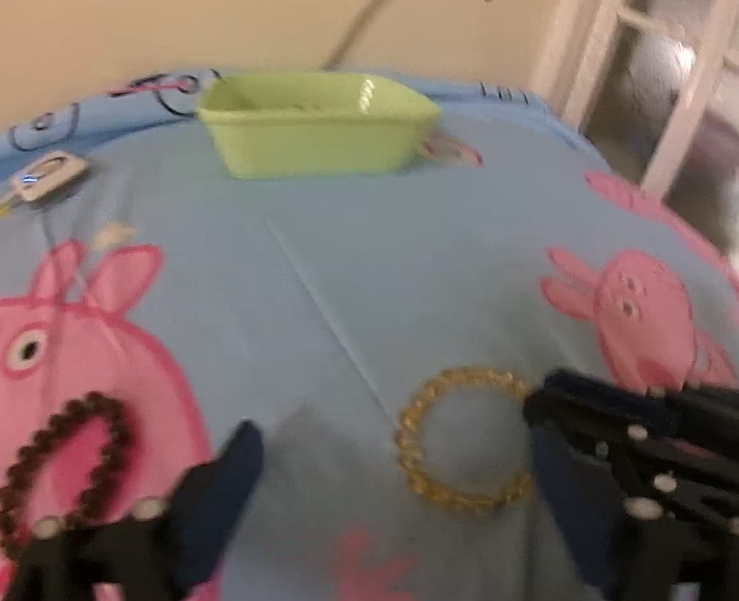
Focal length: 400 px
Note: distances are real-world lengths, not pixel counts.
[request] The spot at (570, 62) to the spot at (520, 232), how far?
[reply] It comes to 50.5 centimetres.
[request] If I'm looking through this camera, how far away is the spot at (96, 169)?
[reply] Close to 25.8 centimetres.
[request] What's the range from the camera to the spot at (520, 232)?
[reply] Close to 25.3 centimetres.
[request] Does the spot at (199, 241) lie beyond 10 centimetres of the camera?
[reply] Yes
